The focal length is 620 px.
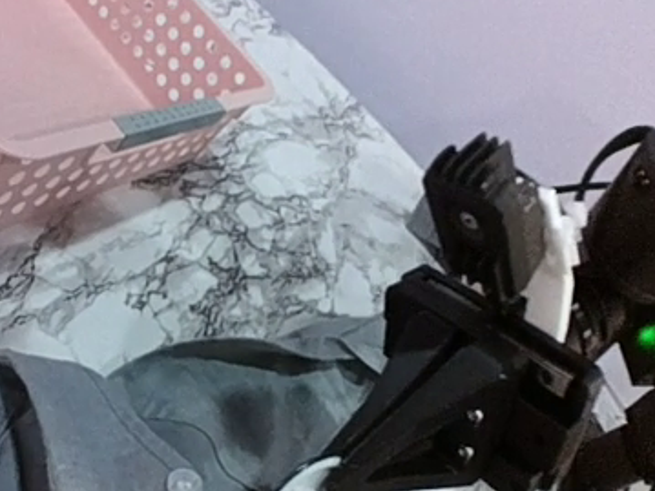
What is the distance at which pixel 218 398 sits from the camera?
308 mm

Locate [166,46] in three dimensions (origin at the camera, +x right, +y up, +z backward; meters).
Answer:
(-0.107, 0.139, -0.405)

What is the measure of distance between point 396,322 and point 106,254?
0.540 feet

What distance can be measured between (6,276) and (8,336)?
0.109ft

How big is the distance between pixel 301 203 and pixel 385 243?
93mm

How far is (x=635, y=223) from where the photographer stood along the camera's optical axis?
247 millimetres

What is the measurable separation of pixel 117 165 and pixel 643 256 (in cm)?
26.6

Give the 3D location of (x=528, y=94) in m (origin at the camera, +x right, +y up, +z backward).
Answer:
(0.229, 0.170, -0.669)

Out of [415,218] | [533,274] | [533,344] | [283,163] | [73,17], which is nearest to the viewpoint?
[533,274]

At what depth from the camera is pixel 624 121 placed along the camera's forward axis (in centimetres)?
63.9

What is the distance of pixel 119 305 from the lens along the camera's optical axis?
314mm

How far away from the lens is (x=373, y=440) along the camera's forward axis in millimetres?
214

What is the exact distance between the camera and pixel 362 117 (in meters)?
0.655

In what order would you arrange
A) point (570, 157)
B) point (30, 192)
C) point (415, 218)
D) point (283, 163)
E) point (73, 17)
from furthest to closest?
point (570, 157) > point (415, 218) > point (283, 163) > point (73, 17) > point (30, 192)

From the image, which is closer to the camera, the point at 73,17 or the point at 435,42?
the point at 73,17

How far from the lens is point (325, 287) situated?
0.444m

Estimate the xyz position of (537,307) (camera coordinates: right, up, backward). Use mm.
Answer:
(84, -23, -239)

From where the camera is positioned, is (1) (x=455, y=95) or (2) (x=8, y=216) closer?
(2) (x=8, y=216)

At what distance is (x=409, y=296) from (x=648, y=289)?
11.1cm

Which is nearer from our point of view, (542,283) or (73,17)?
(542,283)

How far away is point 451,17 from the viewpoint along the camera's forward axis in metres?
0.668

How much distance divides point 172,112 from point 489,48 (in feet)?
1.569

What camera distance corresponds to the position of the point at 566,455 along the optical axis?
23.4 centimetres
